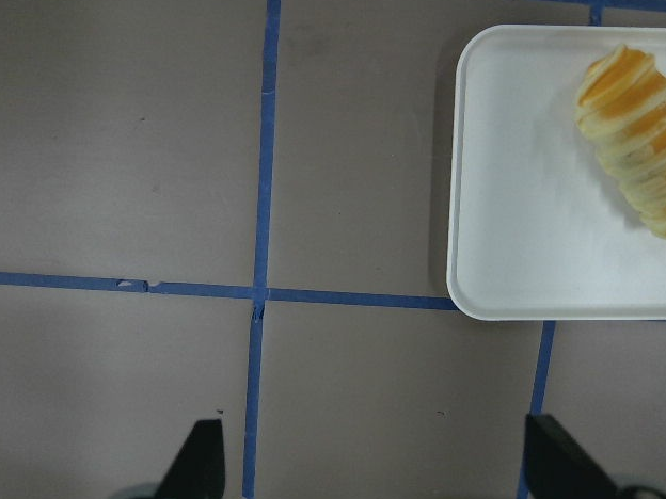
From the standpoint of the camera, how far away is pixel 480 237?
391mm

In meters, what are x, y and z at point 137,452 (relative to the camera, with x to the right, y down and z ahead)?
(-0.165, 0.172, 0.417)

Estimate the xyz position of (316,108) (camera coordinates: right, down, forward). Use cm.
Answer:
(-1.2, -10.6, 37.1)

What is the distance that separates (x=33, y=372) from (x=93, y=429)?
6.7 cm

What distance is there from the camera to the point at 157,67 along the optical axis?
0.363 metres

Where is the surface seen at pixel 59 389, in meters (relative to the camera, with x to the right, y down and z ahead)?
(-0.225, 0.115, 0.406)

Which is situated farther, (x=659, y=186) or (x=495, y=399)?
(x=495, y=399)

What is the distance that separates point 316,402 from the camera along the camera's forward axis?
41.4 centimetres

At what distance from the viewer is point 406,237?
39.1cm

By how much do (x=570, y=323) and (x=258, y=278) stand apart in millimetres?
258

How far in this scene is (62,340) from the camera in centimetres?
39.8

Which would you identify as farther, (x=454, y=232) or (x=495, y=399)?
(x=495, y=399)

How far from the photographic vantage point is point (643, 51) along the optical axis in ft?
1.137

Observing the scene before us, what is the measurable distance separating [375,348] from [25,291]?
0.282 m

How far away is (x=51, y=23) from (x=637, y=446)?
581mm

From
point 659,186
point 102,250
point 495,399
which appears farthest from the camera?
point 495,399

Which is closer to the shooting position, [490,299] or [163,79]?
[163,79]

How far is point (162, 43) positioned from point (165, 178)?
0.098 metres

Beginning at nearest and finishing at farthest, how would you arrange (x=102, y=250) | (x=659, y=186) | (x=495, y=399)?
(x=659, y=186)
(x=102, y=250)
(x=495, y=399)

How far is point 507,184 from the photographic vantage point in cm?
38.5

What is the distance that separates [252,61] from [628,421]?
0.430 meters

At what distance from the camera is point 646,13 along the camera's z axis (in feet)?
1.204

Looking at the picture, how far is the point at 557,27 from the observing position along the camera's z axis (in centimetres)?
35.9
